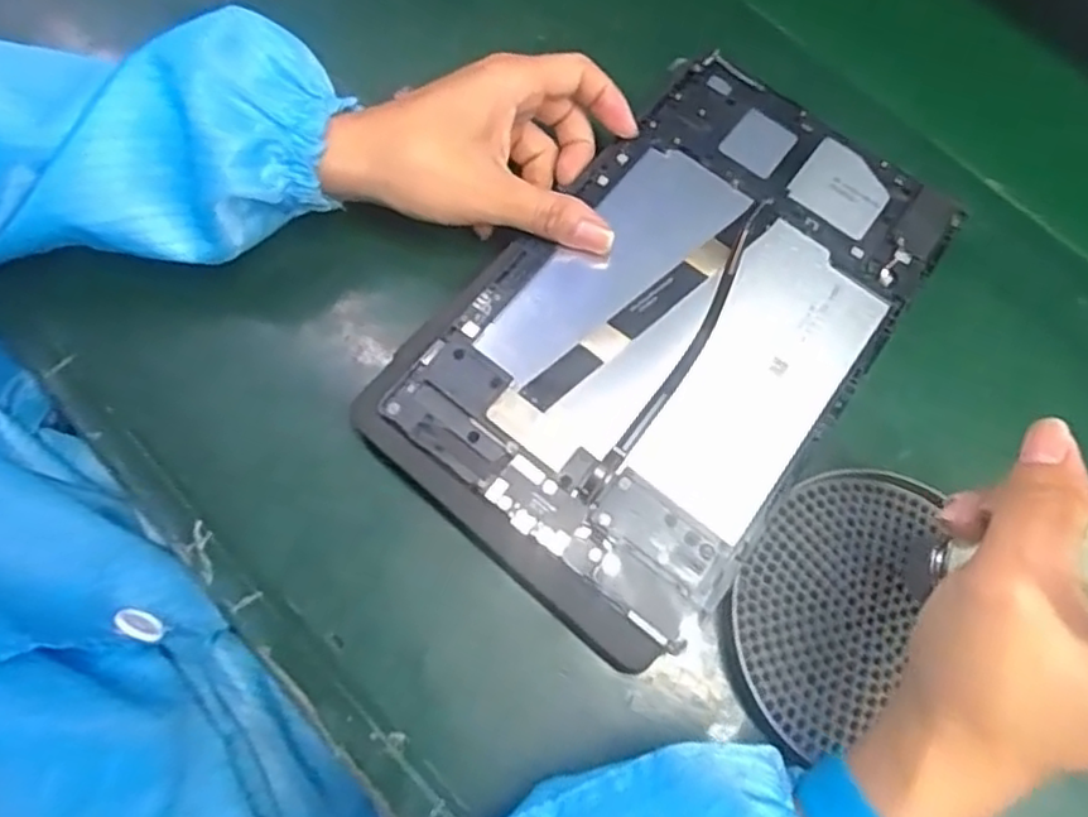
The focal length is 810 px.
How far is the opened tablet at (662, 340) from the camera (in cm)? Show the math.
Edge pixels: (855, 148), (486, 556)
Physical size ~ 23.8 cm
Apparent size = sqrt((855 - 486)**2 + (556 - 148)**2) = 550 px
Depth = focal length * physical size / apparent size = 810 * 23.8 / 550 = 35.1 cm
